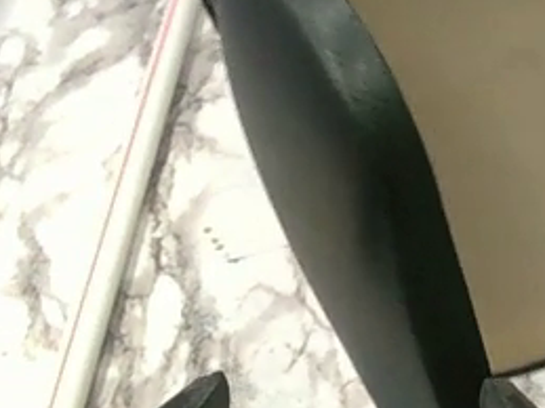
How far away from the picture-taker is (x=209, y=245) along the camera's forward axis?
59.6 cm

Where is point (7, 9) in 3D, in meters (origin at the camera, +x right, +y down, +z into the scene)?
(-0.239, -0.175, 0.817)

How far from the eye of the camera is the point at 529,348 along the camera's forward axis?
0.217 meters

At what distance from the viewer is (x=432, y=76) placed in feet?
0.524

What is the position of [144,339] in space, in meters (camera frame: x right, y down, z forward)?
(-0.085, 0.091, 0.562)

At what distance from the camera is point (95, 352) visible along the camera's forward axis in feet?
1.791

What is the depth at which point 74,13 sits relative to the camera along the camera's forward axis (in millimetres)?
791

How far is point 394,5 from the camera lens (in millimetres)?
151

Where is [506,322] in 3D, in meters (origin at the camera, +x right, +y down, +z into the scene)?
(0.062, 0.031, 0.212)

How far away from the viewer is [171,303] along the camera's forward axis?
22.62 inches

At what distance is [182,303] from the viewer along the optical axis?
1.878 ft

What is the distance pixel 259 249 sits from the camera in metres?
0.584
